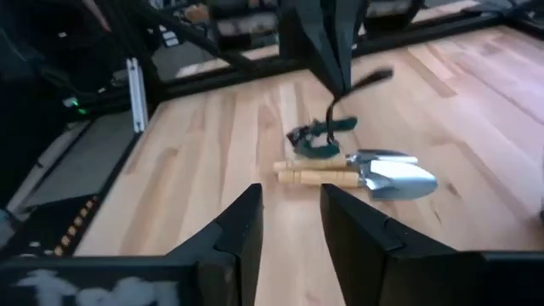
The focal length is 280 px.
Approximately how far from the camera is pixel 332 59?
0.208m

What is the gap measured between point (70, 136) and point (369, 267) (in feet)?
10.344

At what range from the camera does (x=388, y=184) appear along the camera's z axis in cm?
30.0

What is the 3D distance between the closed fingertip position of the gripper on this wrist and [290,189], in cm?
23.2

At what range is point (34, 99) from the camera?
0.605 meters

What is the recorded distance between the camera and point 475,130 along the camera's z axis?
0.340 m

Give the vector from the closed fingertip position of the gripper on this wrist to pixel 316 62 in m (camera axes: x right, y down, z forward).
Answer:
(0.026, -0.088, 0.107)

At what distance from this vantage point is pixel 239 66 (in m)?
0.591

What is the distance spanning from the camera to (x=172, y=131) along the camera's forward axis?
51.6 cm

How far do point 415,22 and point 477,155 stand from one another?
0.405 m

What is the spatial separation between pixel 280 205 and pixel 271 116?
0.195 m

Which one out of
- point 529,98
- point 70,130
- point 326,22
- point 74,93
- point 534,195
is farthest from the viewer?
point 70,130

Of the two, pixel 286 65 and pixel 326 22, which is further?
pixel 286 65

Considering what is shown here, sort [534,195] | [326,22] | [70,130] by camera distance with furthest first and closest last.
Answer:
[70,130] > [534,195] > [326,22]

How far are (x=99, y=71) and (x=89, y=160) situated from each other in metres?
1.152

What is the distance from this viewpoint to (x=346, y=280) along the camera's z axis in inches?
3.43

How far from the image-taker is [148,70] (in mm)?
583

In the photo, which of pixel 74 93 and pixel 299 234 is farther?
pixel 74 93

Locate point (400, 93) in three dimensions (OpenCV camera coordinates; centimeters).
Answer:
(20.6, -9.0, 43.5)

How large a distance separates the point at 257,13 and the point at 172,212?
257 millimetres

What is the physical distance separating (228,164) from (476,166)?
0.305 m

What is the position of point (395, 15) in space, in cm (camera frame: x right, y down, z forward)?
(11.6, -12.6, 25.5)

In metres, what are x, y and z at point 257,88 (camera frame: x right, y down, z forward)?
(-0.027, -0.128, 0.569)

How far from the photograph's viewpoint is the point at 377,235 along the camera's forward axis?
0.068 meters

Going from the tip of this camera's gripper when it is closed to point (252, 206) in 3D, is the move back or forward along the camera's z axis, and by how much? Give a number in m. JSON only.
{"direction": "back", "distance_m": 0.024}

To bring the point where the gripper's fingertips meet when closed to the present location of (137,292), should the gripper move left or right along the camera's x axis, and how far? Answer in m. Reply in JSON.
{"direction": "left", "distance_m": 0.028}

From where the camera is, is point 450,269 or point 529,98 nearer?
point 450,269
